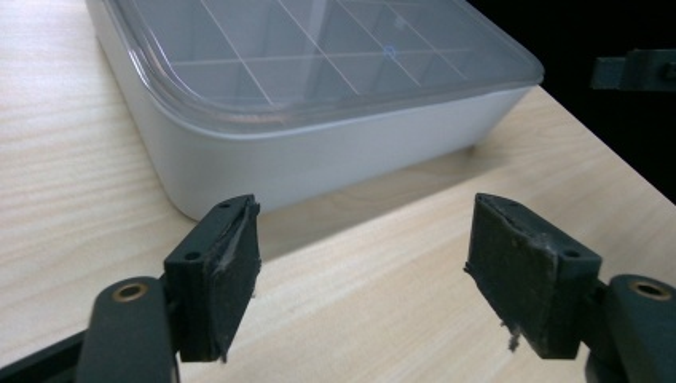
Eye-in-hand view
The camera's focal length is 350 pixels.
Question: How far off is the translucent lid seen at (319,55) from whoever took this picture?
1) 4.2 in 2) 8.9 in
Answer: 2

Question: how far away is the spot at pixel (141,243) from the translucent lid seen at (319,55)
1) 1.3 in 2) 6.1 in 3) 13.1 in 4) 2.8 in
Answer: 2

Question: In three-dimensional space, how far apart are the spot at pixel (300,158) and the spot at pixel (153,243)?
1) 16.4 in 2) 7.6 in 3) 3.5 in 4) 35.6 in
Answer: 3

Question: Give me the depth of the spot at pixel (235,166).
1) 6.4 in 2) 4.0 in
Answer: 1

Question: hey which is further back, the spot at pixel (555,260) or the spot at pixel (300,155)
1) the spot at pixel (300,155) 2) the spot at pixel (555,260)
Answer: 1

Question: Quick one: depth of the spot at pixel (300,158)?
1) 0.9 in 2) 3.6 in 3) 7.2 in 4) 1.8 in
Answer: 3

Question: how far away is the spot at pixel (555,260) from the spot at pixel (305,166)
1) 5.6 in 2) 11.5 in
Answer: 1

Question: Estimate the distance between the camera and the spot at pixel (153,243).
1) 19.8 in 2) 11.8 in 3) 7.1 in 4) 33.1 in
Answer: 3

